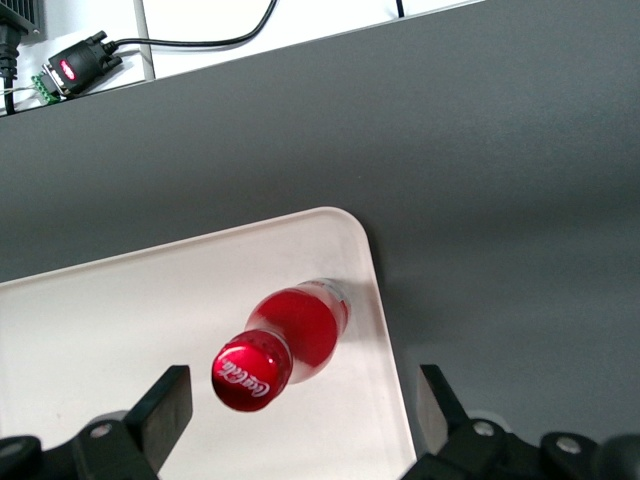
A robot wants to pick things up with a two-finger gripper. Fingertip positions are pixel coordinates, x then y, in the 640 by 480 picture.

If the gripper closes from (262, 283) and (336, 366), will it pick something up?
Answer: No

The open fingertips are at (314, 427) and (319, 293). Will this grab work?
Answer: No

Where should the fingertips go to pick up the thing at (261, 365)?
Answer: [[227, 317], [301, 399]]

